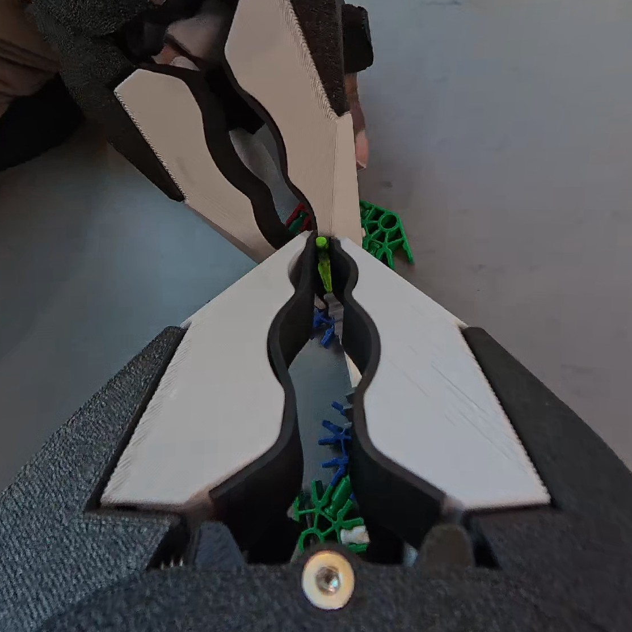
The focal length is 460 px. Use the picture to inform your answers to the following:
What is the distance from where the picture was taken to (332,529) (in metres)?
0.161

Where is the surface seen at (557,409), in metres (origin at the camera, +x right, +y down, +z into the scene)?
(0.041, 0.015, 0.078)

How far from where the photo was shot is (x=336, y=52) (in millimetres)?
127

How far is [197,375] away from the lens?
0.086 meters

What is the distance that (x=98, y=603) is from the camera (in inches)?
2.07

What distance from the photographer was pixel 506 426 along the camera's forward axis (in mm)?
76

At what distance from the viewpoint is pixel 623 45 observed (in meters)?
0.170

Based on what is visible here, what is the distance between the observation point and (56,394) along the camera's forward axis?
237 mm

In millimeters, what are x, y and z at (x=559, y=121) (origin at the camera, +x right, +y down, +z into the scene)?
(96, -77, 172)

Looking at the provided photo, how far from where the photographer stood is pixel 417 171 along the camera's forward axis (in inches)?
7.52

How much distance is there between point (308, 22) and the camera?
12.5 cm
